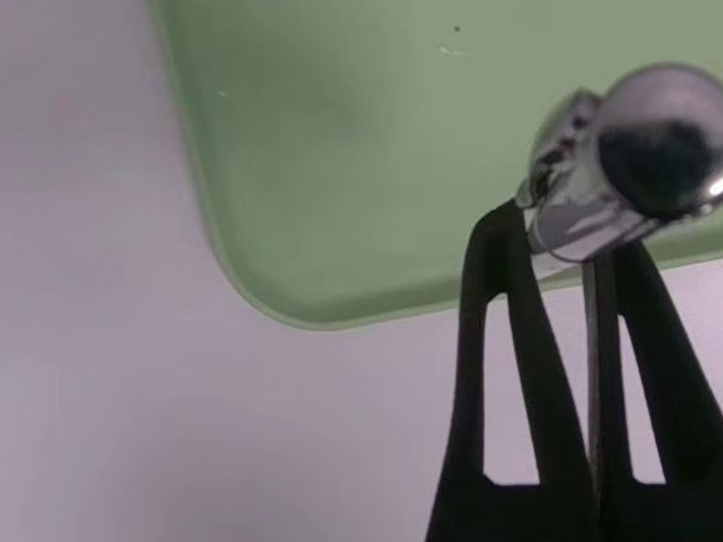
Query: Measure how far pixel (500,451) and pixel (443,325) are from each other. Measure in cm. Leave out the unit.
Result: 5.1
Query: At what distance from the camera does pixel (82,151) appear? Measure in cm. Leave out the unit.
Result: 27.9
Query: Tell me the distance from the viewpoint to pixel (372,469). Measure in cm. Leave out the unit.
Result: 29.3
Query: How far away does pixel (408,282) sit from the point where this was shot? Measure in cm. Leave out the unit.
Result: 27.4
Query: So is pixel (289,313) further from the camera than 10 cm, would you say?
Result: Yes.
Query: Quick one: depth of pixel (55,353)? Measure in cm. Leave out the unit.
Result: 29.6
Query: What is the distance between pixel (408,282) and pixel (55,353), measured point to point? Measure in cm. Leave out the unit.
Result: 12.3
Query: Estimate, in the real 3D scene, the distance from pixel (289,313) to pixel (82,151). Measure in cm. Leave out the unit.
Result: 8.4
